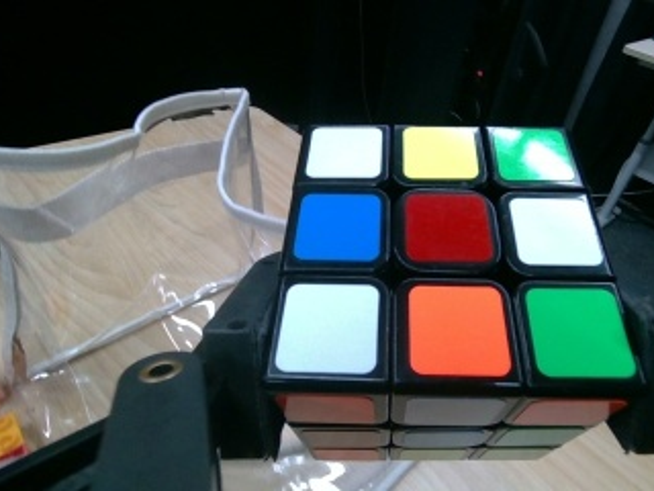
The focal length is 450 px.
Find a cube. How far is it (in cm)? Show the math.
Position in the image: (452, 258)
Edge pixels: (281, 292), (618, 292)
Size in pixels = 618 - 281 = 337 px
True size ≈ 5.5 cm
Distance from the camera = focal length × true size / size in pixels = 450 × 5.5 / 337 = 7.3 cm
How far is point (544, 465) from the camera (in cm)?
34.8
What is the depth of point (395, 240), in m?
0.079
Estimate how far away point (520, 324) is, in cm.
7.0
